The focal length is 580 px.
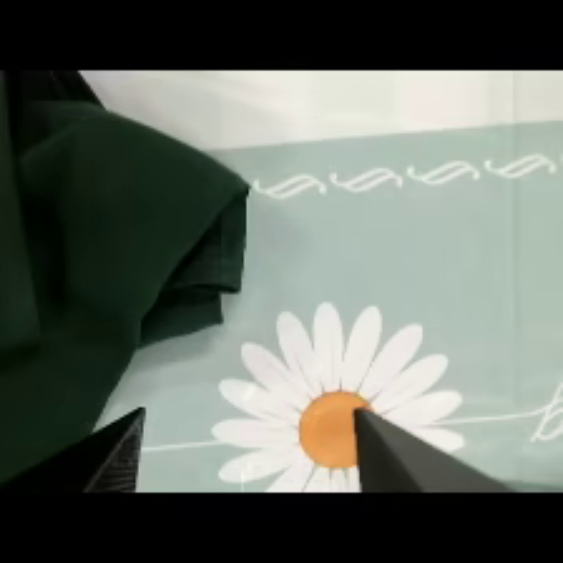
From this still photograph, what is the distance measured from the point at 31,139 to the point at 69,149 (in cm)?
2.1

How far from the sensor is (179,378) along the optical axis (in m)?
0.274

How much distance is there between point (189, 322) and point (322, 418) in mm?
82

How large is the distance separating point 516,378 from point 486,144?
112 millimetres

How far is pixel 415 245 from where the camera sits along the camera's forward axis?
27.0 centimetres

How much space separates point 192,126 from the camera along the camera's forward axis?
0.856 feet

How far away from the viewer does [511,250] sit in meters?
0.272

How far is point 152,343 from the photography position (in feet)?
0.837

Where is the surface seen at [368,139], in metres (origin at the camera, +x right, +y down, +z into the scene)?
(0.057, -0.080, 0.264)

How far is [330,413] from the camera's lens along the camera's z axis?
10.95 inches

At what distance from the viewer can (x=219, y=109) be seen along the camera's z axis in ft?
0.855

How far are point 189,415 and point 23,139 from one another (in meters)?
0.141

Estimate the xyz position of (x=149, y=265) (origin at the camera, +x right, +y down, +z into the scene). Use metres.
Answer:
(-0.038, -0.020, 0.228)

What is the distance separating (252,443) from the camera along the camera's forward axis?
279 mm

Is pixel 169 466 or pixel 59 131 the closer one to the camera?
pixel 59 131

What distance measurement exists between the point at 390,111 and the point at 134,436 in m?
0.185

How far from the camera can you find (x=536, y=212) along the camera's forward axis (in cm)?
27.0

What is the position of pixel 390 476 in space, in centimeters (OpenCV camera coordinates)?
(4.1, 4.5, 16.2)

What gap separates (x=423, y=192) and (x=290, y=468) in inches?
5.74
